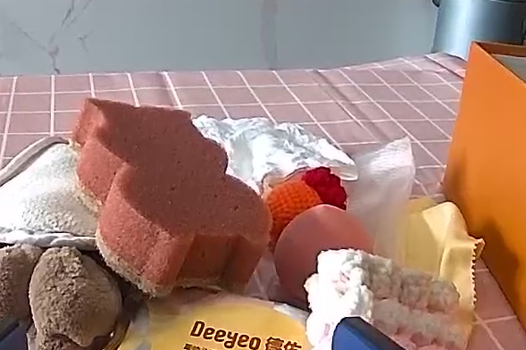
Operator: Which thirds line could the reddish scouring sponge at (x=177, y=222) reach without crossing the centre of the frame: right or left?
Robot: Left
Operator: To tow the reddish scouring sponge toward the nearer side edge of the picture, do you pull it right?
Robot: No
